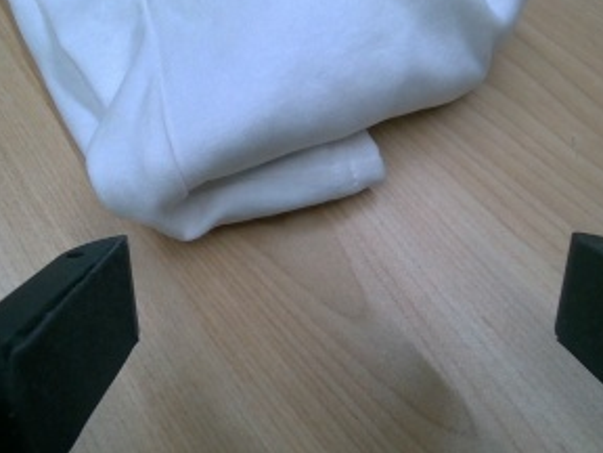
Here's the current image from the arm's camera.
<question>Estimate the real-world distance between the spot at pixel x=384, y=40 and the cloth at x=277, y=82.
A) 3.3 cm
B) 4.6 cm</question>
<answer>A) 3.3 cm</answer>
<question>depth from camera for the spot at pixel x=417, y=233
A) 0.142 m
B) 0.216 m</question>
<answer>A) 0.142 m</answer>
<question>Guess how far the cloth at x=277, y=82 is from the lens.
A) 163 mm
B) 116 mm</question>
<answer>B) 116 mm</answer>
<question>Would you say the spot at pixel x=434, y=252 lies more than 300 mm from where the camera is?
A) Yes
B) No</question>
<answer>B) No</answer>
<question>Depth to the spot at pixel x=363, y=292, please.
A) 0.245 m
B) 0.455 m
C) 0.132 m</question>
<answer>C) 0.132 m</answer>
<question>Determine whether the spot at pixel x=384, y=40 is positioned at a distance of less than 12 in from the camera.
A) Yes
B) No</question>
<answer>A) Yes</answer>
